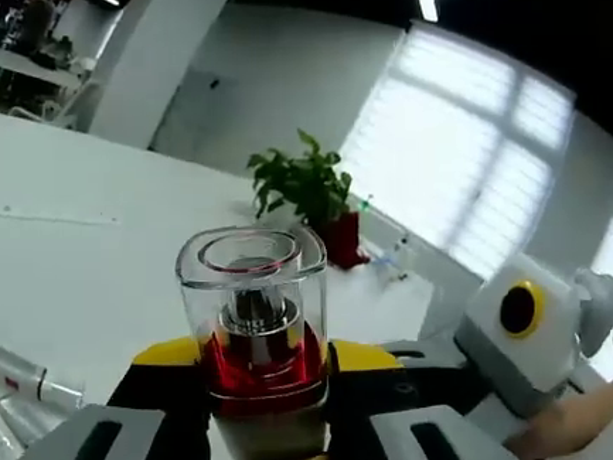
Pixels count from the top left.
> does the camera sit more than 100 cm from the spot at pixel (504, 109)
Yes
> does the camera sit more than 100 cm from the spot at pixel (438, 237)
Yes
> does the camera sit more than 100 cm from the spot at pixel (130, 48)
Yes
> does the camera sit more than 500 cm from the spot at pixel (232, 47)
No
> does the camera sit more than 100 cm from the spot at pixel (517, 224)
Yes
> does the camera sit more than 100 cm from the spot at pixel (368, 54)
Yes
